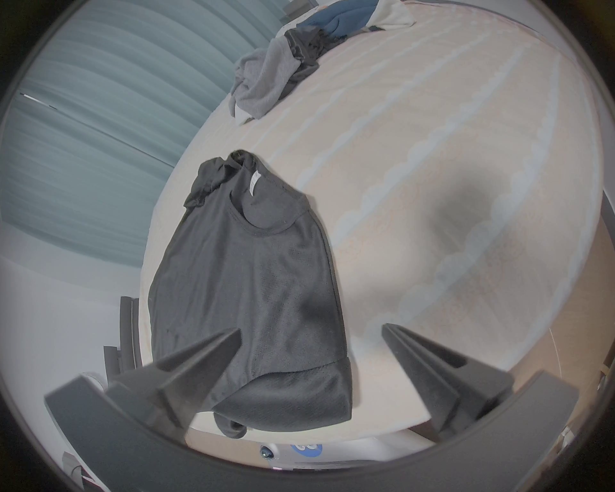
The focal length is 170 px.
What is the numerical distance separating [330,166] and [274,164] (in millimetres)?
90

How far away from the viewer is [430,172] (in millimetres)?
102

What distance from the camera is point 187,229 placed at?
0.32 meters

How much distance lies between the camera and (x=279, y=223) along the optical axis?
169mm

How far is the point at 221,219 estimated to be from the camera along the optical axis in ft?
0.76

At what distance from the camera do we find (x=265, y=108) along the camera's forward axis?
263 millimetres

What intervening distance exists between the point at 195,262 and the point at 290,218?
20.7 cm

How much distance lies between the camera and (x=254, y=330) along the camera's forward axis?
15.1 centimetres

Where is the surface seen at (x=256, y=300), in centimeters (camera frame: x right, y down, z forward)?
(-5.1, 5.5, 15.9)

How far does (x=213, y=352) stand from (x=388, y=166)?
173 millimetres

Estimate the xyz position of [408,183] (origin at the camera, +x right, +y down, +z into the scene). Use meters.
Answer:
(0.077, -0.048, 0.110)

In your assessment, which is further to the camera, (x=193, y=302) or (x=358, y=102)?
(x=193, y=302)

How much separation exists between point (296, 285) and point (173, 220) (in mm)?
543

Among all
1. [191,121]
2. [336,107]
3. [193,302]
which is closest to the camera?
[336,107]

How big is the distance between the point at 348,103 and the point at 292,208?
0.15 m

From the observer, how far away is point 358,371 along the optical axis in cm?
9.7

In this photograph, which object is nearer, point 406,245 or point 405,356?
point 405,356

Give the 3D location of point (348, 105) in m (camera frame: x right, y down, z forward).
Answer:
(0.052, -0.175, 0.164)

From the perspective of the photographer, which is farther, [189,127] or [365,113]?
[189,127]

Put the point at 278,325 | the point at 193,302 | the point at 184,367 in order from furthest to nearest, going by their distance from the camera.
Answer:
the point at 193,302
the point at 278,325
the point at 184,367

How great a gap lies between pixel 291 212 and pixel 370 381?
15.7cm

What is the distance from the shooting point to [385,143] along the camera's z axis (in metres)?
0.13

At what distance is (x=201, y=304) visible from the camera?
21.1cm
